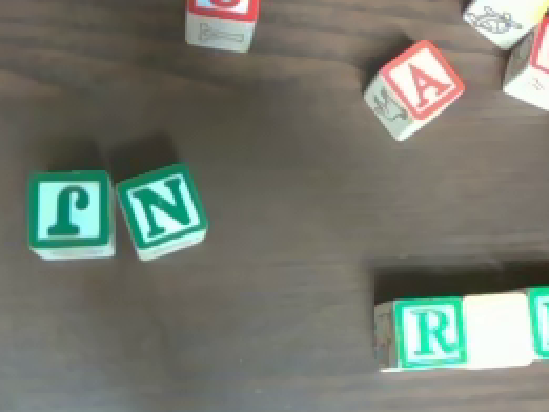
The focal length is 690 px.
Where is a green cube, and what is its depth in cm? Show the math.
Location: (70, 217)
Opposite edges: (27, 218), (111, 213)
Apparent size = √((111 - 27)² + (218 - 213)²) = 84 px
Actual size ≈ 3.1 cm
Distance from the camera = focal length × actual size / apparent size = 690 × 3.1 / 84 = 25.5 cm
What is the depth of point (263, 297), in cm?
29.9
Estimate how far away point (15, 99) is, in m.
0.30
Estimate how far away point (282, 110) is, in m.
0.32
